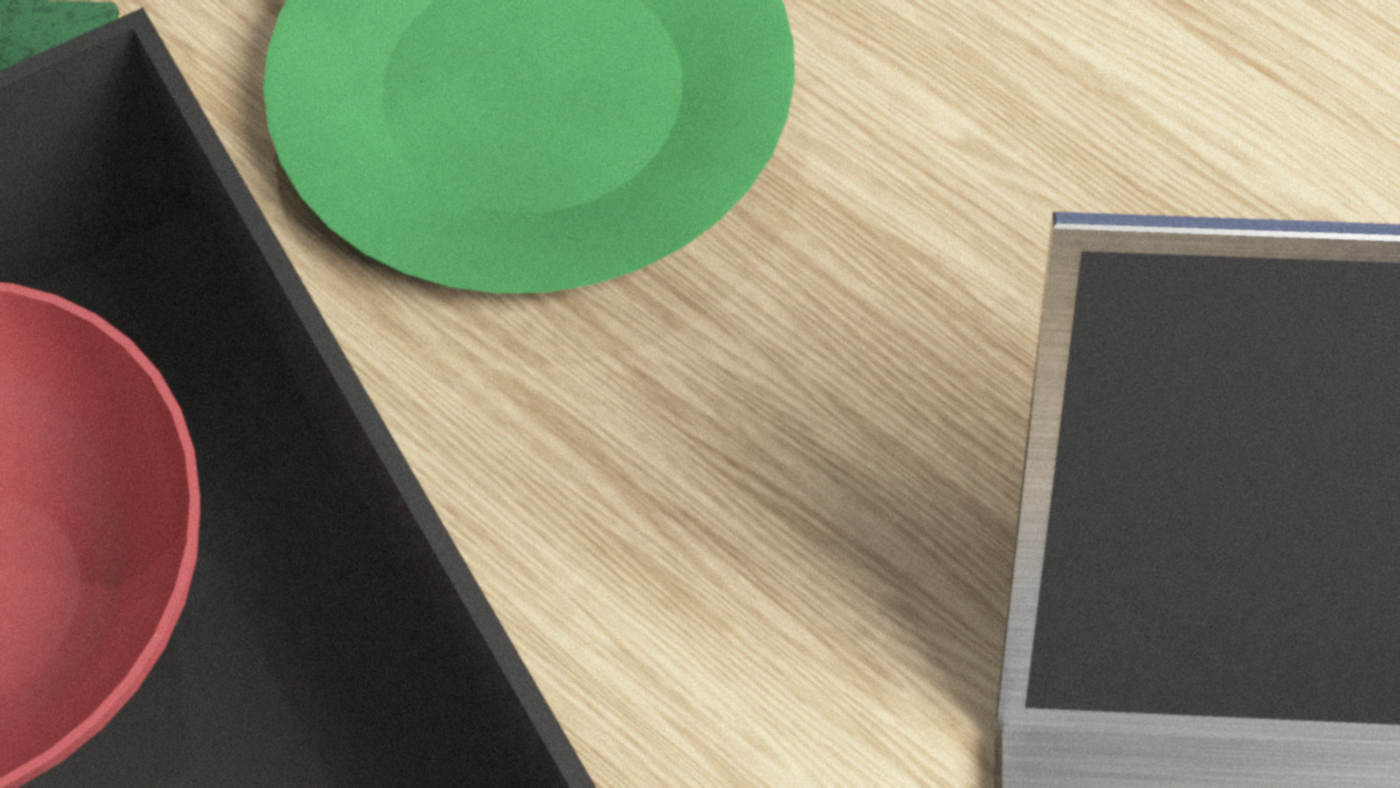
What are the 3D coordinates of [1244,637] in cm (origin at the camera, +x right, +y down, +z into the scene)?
(18.3, 8.2, 84.6)

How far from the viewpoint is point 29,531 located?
2.810 ft

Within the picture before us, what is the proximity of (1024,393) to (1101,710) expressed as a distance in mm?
140

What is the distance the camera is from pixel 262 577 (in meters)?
0.93

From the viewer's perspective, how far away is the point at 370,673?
0.91 m

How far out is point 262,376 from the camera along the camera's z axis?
967 mm

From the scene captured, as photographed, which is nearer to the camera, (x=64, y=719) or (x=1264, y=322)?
(x=1264, y=322)

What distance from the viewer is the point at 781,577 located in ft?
3.03

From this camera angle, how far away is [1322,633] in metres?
0.84

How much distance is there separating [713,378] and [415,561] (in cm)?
15.5

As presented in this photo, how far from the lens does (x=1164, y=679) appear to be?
0.86 meters

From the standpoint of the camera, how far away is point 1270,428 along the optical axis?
78.4cm

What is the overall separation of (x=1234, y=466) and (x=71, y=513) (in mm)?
388

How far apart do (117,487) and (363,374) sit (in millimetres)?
142

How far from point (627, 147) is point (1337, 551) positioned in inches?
13.44

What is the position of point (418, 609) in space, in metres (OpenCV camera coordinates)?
(-0.103, 0.079, 0.918)

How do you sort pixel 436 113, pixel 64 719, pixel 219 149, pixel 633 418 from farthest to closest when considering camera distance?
pixel 436 113, pixel 633 418, pixel 219 149, pixel 64 719

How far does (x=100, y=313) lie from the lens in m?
0.98

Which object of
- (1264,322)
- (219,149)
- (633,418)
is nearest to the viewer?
(1264,322)

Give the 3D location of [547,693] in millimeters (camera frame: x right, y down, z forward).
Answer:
(-55, 108, 904)

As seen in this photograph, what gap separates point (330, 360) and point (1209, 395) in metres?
0.29

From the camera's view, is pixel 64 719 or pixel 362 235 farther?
pixel 362 235
